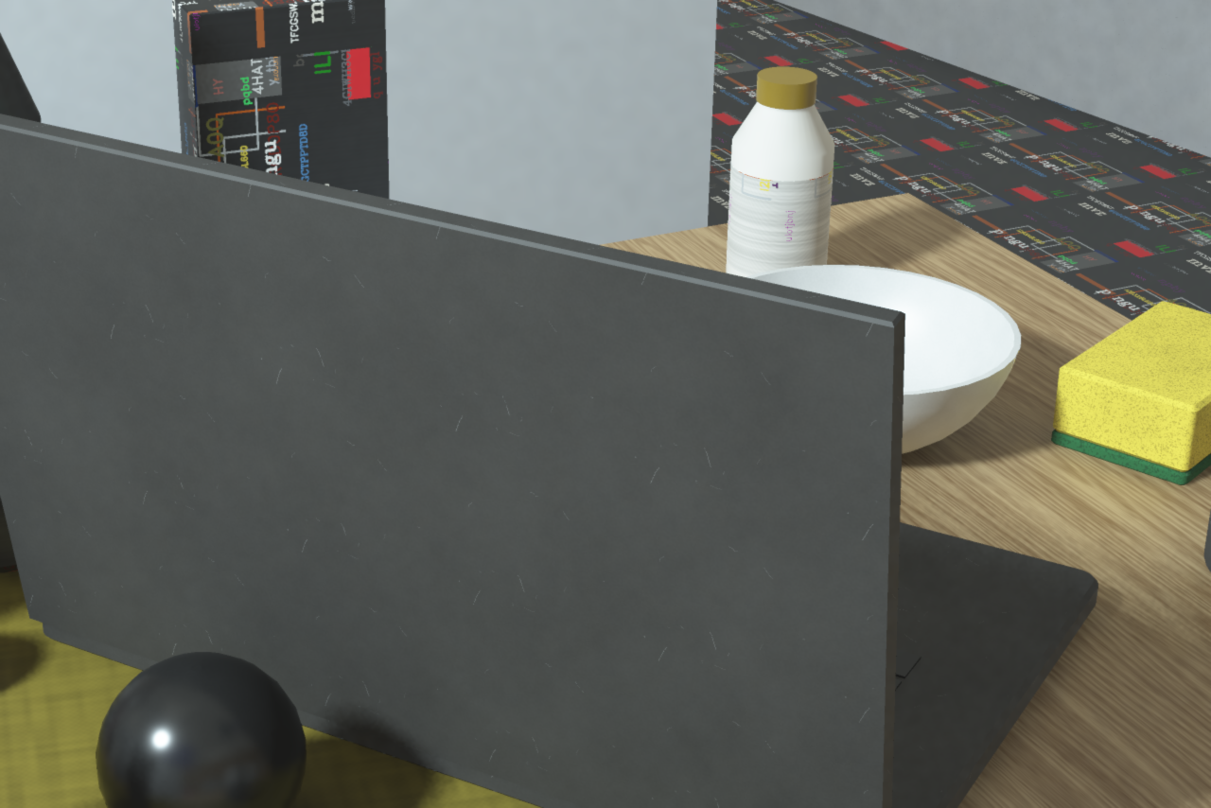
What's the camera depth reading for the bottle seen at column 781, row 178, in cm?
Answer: 112.8
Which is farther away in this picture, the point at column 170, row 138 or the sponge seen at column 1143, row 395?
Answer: point at column 170, row 138
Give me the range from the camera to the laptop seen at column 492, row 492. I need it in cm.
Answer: 69.1
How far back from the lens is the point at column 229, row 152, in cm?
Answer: 107.3
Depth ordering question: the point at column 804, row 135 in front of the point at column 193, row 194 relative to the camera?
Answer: Nope.
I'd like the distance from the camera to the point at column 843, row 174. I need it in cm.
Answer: 402.1
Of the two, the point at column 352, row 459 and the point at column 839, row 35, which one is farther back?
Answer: point at column 839, row 35
